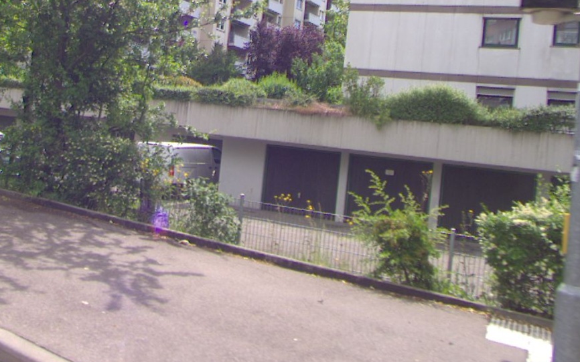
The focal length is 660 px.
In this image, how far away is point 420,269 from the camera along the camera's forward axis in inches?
281

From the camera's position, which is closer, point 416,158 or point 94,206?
point 94,206

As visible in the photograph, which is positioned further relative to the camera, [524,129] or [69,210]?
[524,129]

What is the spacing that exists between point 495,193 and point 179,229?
14.8m

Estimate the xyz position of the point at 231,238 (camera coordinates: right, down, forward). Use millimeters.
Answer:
(-733, 673, 8201)

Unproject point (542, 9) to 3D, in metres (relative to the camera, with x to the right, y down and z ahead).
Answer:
(1.26, -0.85, 3.60)

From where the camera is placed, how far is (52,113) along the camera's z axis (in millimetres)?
8811

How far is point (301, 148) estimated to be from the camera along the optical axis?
22.3 m

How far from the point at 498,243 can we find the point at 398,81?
23170mm

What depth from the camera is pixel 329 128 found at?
69.2 ft

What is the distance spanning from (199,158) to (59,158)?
15215 millimetres

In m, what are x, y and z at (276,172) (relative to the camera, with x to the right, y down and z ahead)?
(-0.49, -0.26, 22.50)

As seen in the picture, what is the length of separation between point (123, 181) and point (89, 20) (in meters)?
2.32

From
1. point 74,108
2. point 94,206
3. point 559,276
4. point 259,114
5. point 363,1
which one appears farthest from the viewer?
point 363,1

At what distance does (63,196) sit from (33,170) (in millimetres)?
850

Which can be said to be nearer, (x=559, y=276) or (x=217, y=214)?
(x=559, y=276)

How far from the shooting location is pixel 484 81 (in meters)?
28.4

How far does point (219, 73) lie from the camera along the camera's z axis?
53829 mm

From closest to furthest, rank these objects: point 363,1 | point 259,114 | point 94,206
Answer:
1. point 94,206
2. point 259,114
3. point 363,1

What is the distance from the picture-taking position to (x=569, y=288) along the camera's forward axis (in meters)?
6.43

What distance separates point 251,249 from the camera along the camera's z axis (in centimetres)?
1465

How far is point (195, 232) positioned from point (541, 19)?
17.6 feet

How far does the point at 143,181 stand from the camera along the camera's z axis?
846 cm
